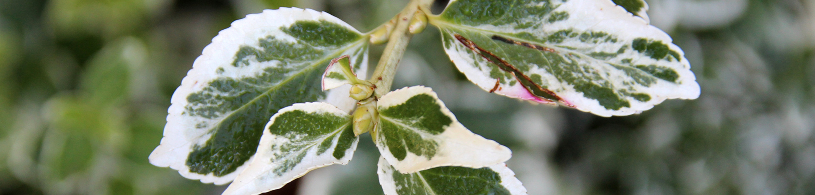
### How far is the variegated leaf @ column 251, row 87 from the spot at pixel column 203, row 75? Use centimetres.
0.6

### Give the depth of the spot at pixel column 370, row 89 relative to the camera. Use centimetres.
6.5

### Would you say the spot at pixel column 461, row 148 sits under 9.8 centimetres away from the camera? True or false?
true

